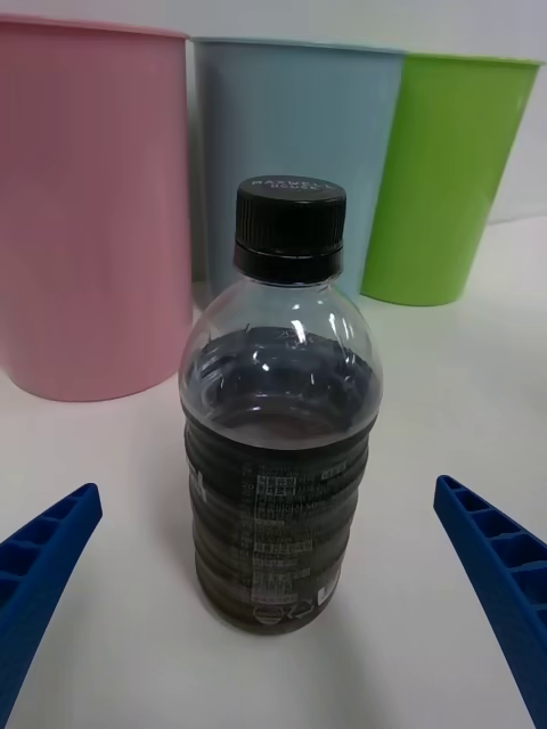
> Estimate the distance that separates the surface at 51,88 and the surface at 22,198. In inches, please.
It's about 2.3 in.
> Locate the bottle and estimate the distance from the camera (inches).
280,420, 5.0 in
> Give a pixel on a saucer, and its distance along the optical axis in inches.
I don't see any saucer in this image.
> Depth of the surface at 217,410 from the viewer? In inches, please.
That's 5.1 in.
